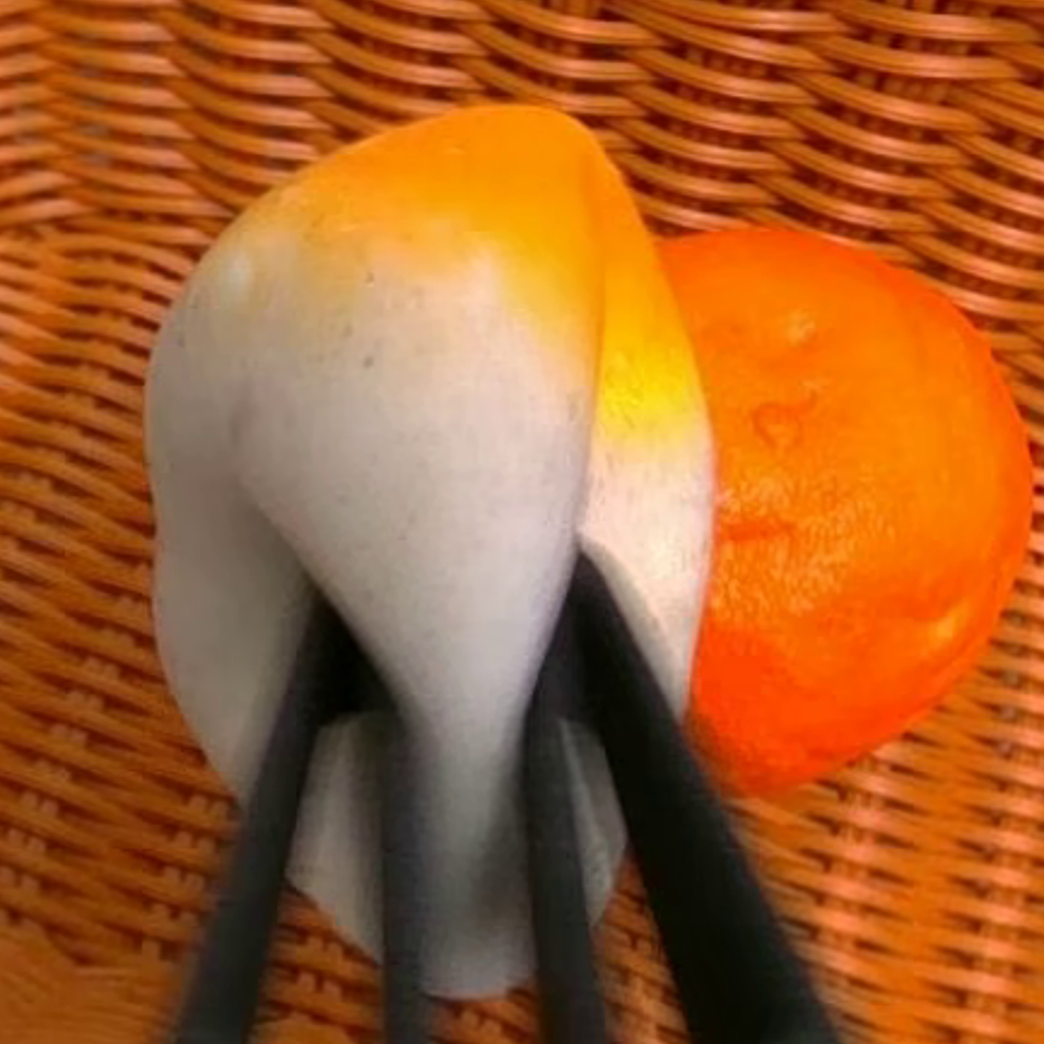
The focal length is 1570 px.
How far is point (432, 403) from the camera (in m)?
0.101
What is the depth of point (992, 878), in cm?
23.5
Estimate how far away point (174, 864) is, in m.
0.234
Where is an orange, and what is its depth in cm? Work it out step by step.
Position in the image: (849, 490)
Edge pixels: (839, 242), (873, 747)
Span in the image = sqrt((873 - 839)^2 + (747 - 242)^2) = 506 px
True span ≈ 6.2 cm
Depth = focal length * true span / span in the image = 1570 * 6.2 / 506 = 19.2 cm
